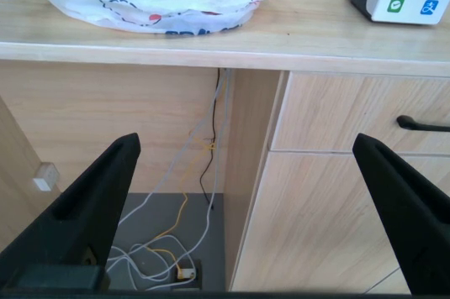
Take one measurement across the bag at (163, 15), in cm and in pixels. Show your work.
Real size ≈ 20.6 cm
Edges: (68, 15), (251, 15)
Apparent size = 251 - 68 = 183 px
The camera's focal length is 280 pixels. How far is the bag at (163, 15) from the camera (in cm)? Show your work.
Depth = focal length · real size / apparent size = 280 · 20.6 / 183 = 31.5 cm
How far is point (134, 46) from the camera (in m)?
0.28
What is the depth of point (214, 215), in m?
1.18
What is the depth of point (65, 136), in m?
1.00
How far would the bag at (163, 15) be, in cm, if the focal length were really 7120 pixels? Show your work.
Depth = focal length · real size / apparent size = 7120 · 20.6 / 183 = 801.5 cm
